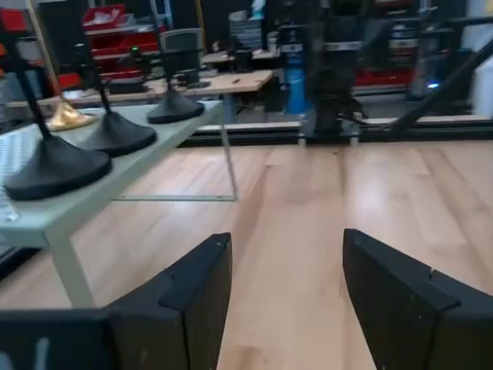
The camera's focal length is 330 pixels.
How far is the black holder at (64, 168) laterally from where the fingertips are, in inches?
About 5.4 inches to the left, I think.
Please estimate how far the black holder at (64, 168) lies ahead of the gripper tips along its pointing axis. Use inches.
I'd say 4.2 inches.
